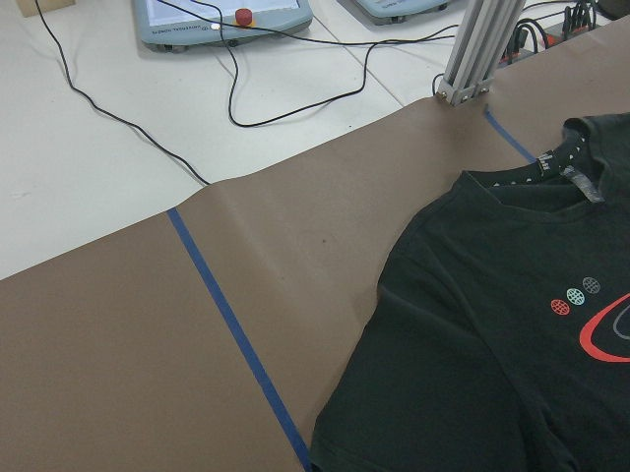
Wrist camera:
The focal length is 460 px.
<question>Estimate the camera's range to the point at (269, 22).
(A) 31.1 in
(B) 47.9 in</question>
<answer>A</answer>
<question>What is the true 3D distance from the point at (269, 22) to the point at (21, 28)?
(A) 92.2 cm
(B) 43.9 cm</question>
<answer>B</answer>
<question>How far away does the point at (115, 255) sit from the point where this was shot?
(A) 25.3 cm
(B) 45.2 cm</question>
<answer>B</answer>
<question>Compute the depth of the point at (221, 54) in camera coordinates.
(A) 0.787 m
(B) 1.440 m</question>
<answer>A</answer>
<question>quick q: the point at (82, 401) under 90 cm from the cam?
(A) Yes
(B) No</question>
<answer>A</answer>
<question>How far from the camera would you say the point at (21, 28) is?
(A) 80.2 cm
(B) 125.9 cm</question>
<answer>A</answer>
